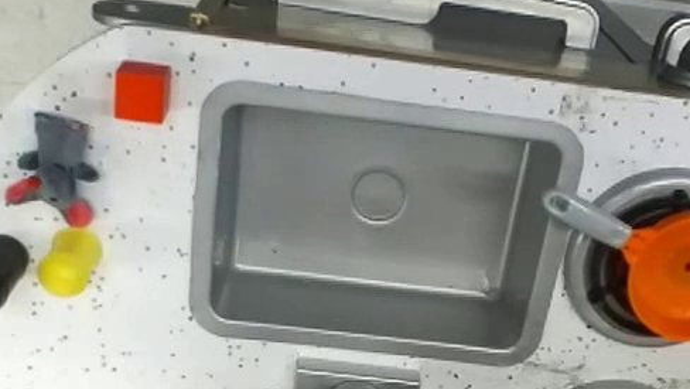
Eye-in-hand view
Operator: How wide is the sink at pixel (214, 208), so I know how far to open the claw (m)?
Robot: 0.254 m
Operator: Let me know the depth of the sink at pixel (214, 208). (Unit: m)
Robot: 0.711 m
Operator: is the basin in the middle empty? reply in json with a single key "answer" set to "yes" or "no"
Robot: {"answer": "yes"}
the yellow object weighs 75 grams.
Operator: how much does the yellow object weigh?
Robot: 75 grams
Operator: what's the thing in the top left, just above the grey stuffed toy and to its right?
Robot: a red block
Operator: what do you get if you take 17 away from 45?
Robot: 45 minus 17 is 28.
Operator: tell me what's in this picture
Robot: a speckled white counter with a grey sink in the middle, a few small toys including a red block on the left, and an orange pan with a grey handle on a burner at the right.
